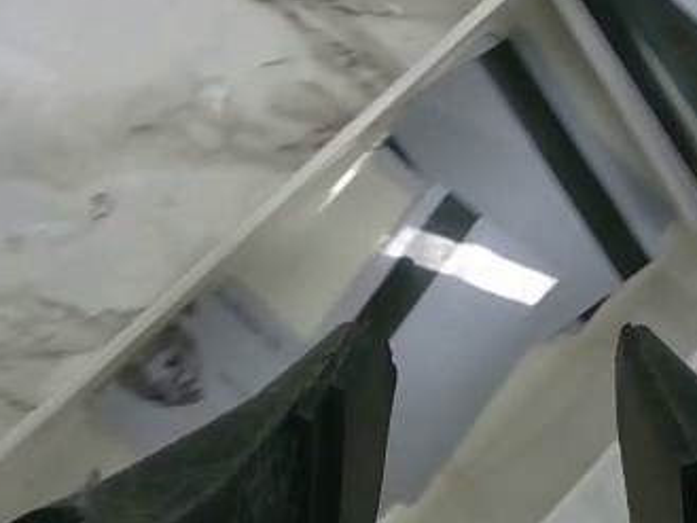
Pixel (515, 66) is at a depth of 28.3cm.
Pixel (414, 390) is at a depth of 28.3cm.
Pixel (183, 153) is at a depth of 28.2cm.
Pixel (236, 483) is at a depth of 8.7cm.
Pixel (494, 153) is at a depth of 28.3cm.
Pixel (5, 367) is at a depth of 28.1cm.
